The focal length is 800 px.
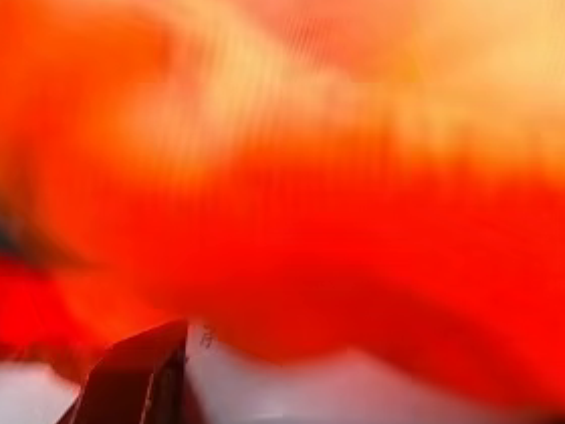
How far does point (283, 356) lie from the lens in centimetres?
7.5

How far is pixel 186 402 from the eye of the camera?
7.8 cm

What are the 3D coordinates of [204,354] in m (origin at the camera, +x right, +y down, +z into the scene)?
(-0.008, 0.014, 0.078)

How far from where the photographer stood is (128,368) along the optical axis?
0.08m

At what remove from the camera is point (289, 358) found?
74 millimetres

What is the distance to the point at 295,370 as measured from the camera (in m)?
0.07

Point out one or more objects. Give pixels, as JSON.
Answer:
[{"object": "raised orange fabric", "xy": [446, 69]}]

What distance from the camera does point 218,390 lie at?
0.07 metres

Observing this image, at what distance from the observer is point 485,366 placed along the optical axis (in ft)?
0.23

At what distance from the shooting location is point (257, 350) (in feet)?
0.25
